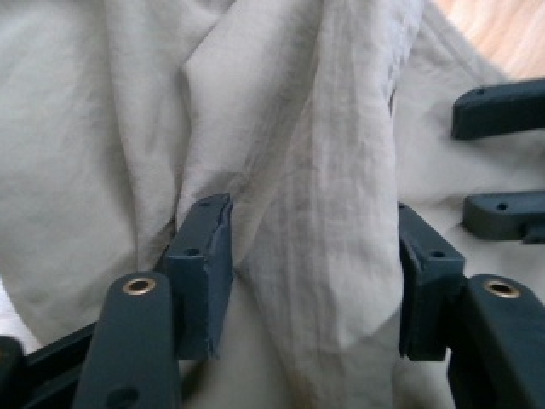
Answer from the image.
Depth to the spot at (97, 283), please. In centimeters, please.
~8.8 cm

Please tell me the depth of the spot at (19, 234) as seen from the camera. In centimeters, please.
~8.6 cm

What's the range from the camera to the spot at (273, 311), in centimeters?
~8.3 cm

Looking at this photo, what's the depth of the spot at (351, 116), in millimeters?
~83 mm

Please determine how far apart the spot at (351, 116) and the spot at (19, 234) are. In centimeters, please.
~8.2 cm

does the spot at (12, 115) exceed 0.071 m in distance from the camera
yes

